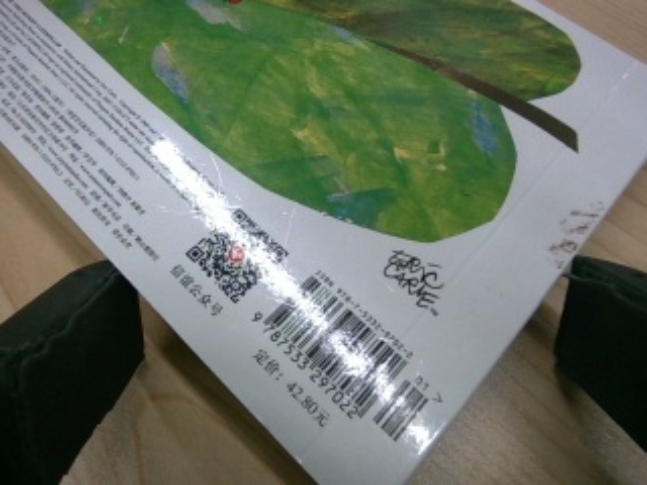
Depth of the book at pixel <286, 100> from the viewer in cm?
around 10 cm
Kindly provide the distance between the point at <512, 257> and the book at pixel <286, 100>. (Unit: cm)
around 6 cm
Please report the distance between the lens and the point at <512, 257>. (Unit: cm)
around 9 cm
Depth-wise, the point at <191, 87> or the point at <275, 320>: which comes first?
the point at <275, 320>
